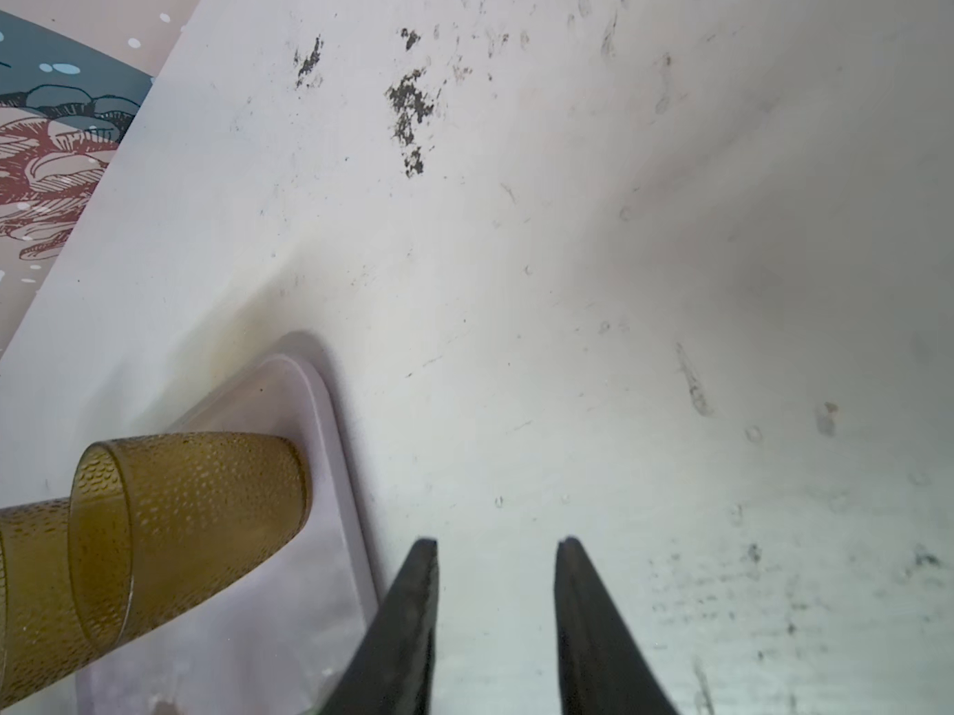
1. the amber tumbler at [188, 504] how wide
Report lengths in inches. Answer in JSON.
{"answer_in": 2.7}
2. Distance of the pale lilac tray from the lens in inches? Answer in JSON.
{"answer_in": 10.1}
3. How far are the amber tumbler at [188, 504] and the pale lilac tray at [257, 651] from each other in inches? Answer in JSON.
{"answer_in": 5.2}
